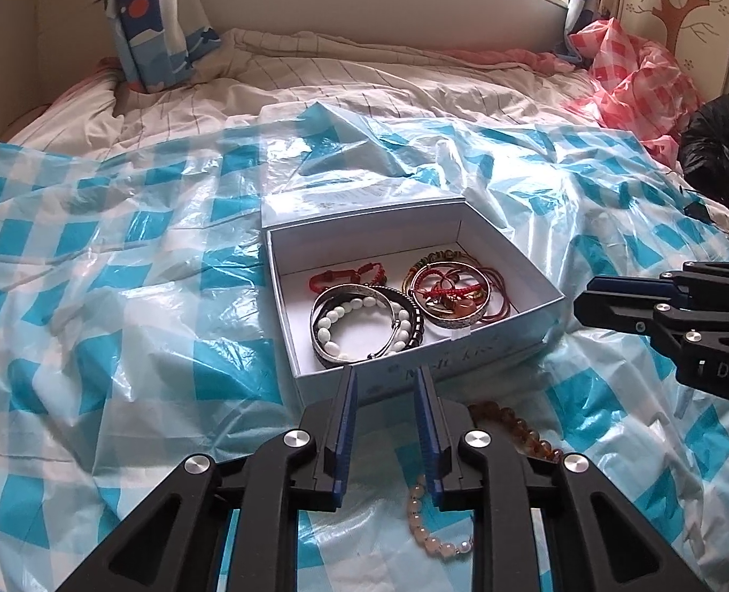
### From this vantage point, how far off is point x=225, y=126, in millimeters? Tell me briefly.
The z-distance from the camera to point x=225, y=126 is 456 millimetres.

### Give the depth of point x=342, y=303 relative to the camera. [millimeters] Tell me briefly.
The distance between the lens and point x=342, y=303 is 239 millimetres.

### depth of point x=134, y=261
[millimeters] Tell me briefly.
By my estimate, point x=134, y=261 is 268 millimetres from the camera.

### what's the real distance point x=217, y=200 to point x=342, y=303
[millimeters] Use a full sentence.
Measured in 3D, the distance from point x=217, y=200 to point x=342, y=303 is 230 millimetres.

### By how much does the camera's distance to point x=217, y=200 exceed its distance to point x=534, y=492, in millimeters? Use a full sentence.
The additional distance from the camera to point x=217, y=200, beyond point x=534, y=492, is 294 millimetres.

